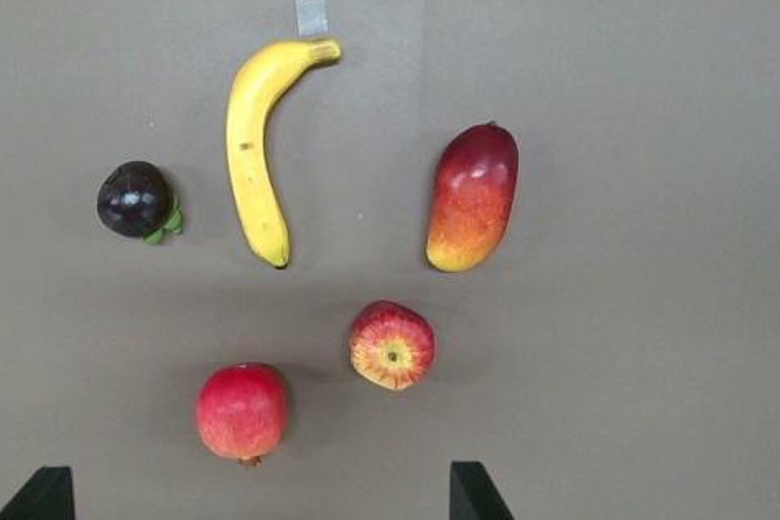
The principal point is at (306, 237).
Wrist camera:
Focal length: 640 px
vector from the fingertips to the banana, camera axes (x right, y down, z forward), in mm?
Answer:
(-26, -132, 350)
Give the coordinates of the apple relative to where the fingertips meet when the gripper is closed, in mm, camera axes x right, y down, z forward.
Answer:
(79, 23, 346)
